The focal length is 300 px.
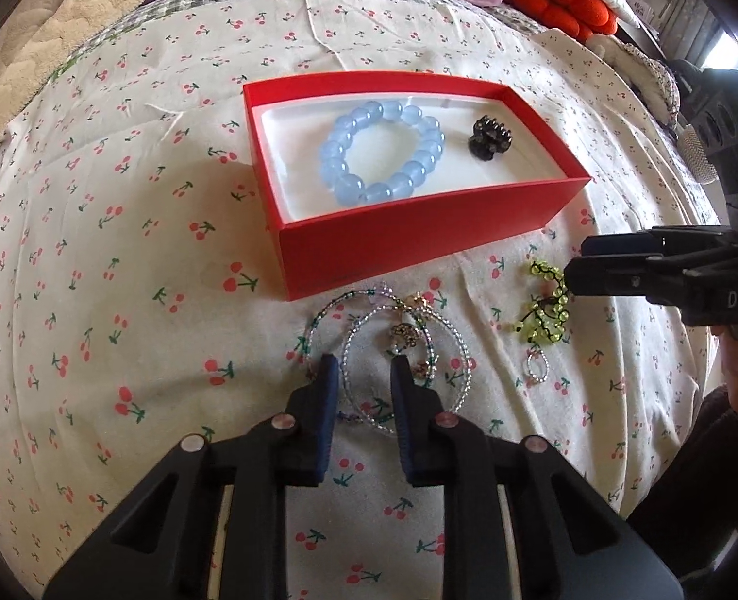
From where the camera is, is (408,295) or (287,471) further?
(408,295)

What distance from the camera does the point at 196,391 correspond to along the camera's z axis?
0.339ft

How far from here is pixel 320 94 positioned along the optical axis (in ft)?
0.414

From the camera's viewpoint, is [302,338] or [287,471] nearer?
[287,471]

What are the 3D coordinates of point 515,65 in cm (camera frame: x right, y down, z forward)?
(20.0, -31.2, 27.2)

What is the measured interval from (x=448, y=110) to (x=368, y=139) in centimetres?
6.8

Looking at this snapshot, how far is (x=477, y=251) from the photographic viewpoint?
162 millimetres

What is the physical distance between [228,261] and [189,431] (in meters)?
0.077

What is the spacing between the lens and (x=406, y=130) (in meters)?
0.136

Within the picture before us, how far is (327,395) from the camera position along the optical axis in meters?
0.093

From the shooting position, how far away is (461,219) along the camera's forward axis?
0.396 feet

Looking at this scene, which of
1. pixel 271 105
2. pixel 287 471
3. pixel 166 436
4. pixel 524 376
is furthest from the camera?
pixel 524 376

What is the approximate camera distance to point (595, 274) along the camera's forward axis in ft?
0.356

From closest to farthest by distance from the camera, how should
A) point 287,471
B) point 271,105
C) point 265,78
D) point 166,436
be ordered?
point 287,471
point 166,436
point 271,105
point 265,78

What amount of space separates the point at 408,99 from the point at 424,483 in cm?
17.8

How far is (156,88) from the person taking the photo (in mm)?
143

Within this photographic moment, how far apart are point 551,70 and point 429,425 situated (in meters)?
0.562

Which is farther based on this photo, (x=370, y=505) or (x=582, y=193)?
(x=582, y=193)

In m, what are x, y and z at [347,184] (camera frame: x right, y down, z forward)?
(-0.008, -0.045, 0.111)

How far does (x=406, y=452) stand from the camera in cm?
7.4

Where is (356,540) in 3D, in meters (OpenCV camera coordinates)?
(-0.005, 0.102, 0.097)

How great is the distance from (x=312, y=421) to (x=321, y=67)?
25.6 centimetres

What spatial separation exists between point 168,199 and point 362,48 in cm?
23.9
